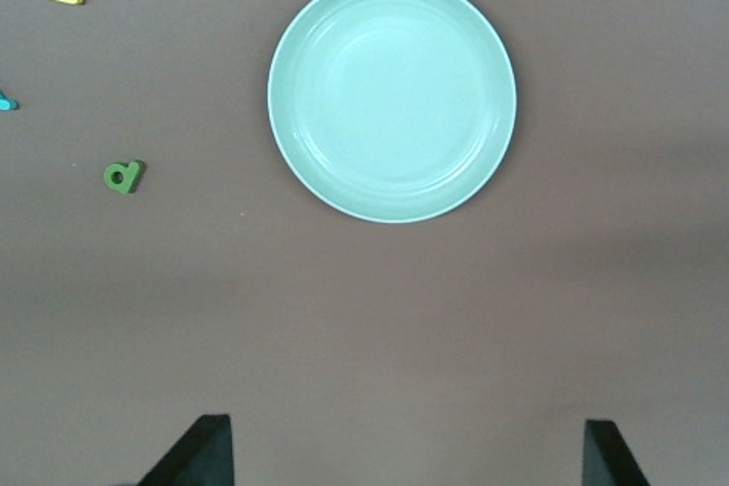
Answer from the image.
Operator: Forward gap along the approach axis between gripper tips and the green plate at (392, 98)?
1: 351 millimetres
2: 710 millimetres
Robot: 1
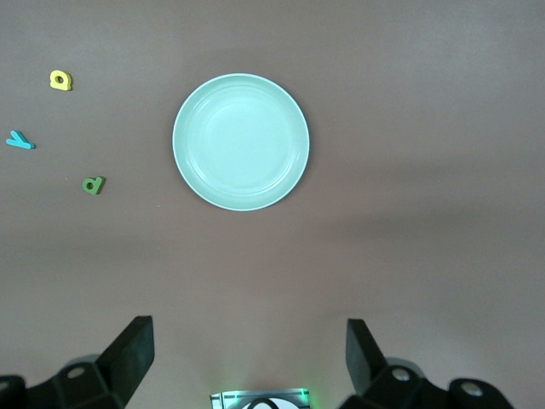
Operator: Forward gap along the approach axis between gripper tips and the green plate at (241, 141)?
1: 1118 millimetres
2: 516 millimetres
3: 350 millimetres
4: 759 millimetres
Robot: 3
